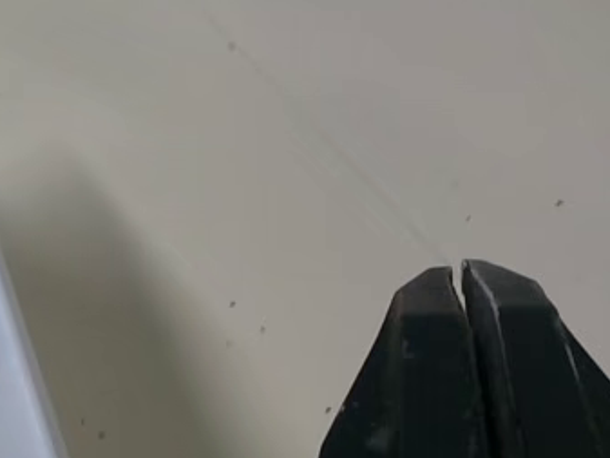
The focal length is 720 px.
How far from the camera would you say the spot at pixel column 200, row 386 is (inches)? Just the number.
8.7

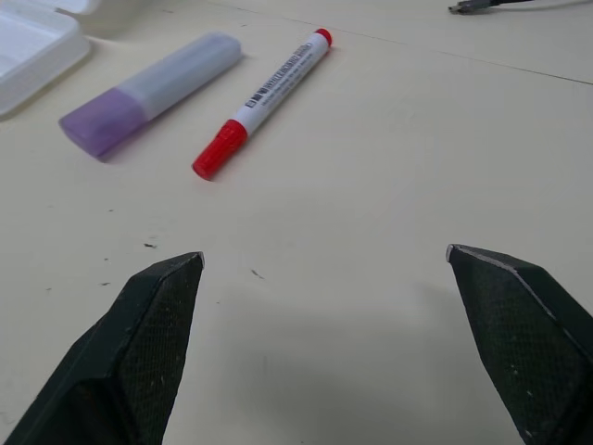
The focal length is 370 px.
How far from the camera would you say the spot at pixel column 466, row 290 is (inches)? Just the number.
3.7

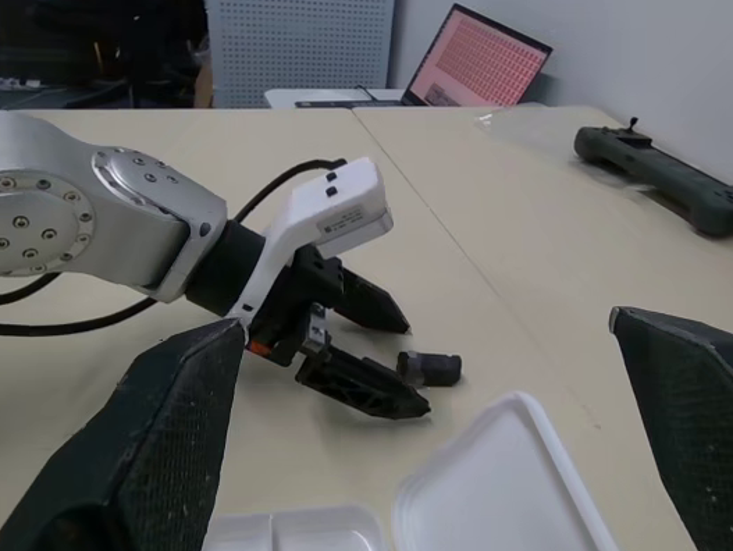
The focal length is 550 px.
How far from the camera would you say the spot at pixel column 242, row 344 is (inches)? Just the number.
4.1

